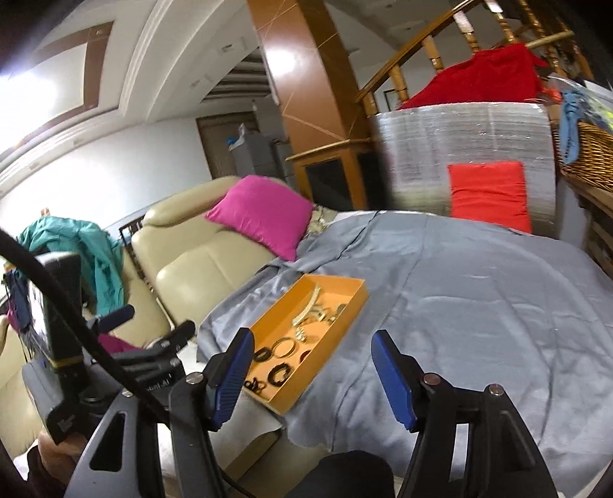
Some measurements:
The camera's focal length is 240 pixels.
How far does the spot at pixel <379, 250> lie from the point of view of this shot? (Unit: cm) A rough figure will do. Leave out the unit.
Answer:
87
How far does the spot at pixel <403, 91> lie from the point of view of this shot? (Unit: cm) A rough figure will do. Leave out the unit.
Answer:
94
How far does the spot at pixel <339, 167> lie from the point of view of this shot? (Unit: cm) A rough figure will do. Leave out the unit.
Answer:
118
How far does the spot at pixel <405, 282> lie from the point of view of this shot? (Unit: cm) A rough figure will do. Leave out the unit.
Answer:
63
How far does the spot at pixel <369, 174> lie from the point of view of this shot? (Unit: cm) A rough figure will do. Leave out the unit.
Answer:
122
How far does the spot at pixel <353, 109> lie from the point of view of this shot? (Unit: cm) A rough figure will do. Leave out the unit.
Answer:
110
